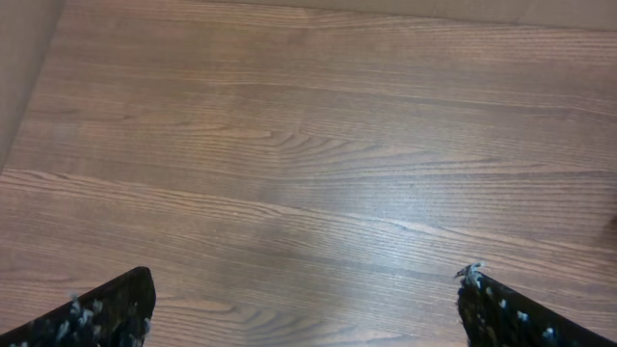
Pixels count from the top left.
**Can you tell how far point (201, 85) is from the camera (m)? Leave out the unit.**
0.569

**Guess how far point (313, 224) is from the lens. [m] Leave out the unit.**
0.496

**Depth to point (248, 204), please. [m] Leave out the unit.**
0.511

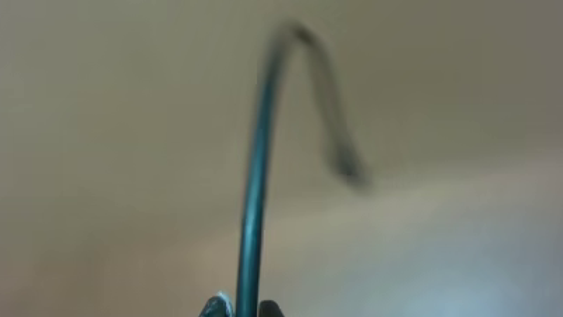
**Can you tell how far point (528, 96) is from the camera (m)? Leave out the unit.**
0.474

**Guess how far point (333, 42) is from the lens. [m] Leave out the unit.**
0.380

**Depth to point (201, 79), please. [m] Leave out the unit.**
0.403

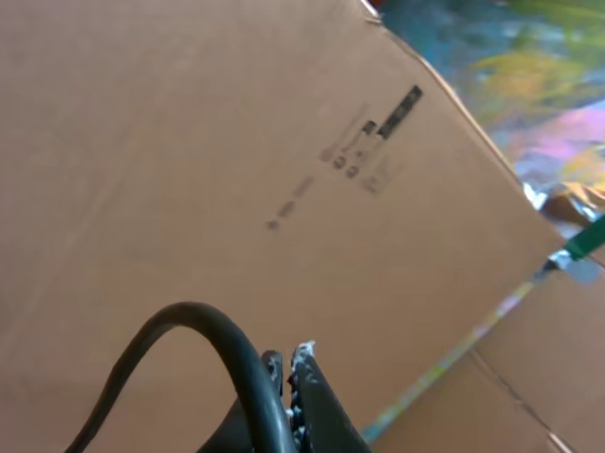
**Can you tell how far point (179, 142) is from the camera (m)? Leave out the unit.**
0.367

**Guess how far point (121, 123) is from the lens. [m] Leave out the unit.**
0.334

**Depth to point (122, 147), please. [m] Leave out the unit.**
0.346

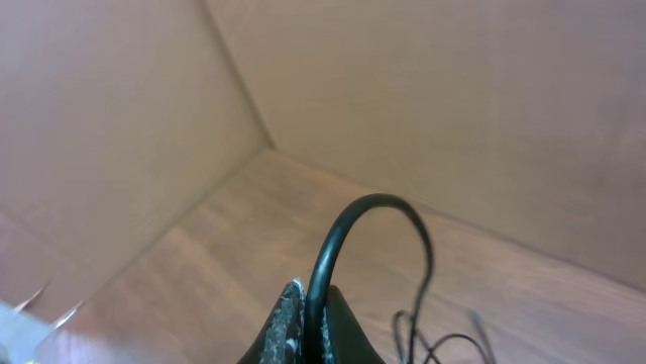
**Can you tell how far point (487, 298) is from the camera (m)? Leave out the unit.**
0.548

**Guess how far point (572, 275) is from the lens. [m] Leave out the unit.**
0.531

**Depth to point (424, 217), please. [m] Leave out the unit.**
0.705

